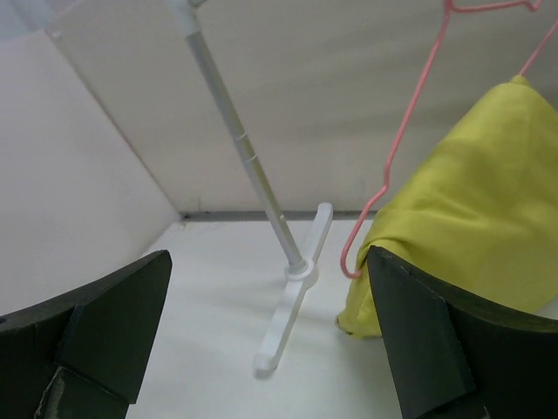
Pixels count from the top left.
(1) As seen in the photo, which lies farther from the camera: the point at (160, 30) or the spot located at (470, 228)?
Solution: point at (160, 30)
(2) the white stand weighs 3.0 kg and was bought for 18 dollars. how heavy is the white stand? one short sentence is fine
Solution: the white stand weighs 3.0 kg.
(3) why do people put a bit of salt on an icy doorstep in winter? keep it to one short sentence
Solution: salt lowers the freezing point of water, so the ice melts.
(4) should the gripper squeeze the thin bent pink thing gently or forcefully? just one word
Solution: gently
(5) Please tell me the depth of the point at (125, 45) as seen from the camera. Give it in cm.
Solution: 72.4
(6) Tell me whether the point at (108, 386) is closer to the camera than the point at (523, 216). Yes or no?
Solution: Yes
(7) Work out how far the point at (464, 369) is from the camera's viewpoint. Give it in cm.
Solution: 7.3
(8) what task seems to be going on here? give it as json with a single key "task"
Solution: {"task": "hanging up clothing"}
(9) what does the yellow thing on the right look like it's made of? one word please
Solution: fabric
